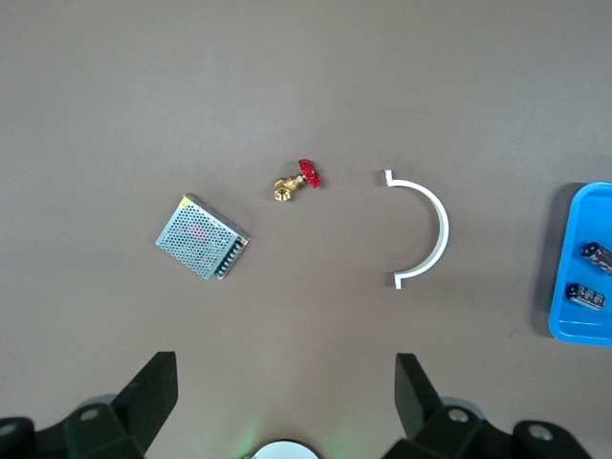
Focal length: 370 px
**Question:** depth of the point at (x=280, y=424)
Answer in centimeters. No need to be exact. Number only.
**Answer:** 71

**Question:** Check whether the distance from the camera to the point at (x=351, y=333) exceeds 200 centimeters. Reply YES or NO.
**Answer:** NO.

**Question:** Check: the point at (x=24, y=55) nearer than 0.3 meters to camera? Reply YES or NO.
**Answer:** NO.

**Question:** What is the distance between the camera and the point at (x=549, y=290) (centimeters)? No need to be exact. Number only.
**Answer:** 62

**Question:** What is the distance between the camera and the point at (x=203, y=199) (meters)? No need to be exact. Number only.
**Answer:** 0.64

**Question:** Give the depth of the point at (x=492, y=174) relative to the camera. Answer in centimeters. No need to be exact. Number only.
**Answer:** 60

